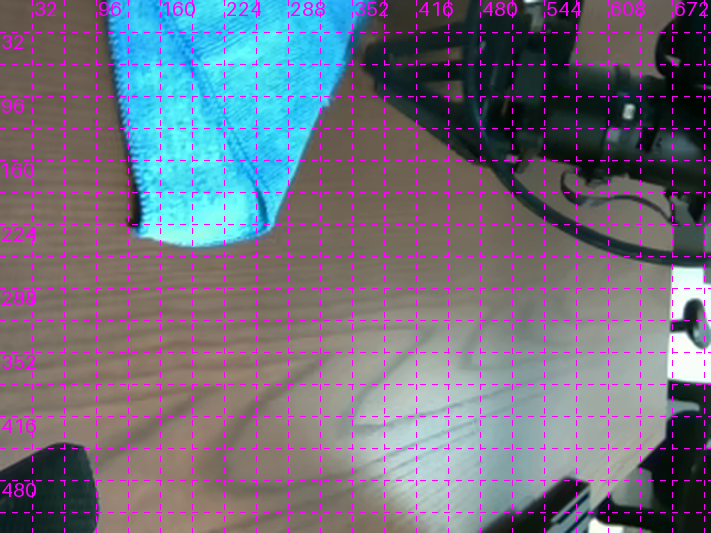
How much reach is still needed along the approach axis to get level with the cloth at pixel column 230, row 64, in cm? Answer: 24.2 cm
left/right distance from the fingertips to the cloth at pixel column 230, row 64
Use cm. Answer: 7.2 cm to the left
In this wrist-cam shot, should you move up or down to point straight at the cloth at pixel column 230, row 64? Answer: up
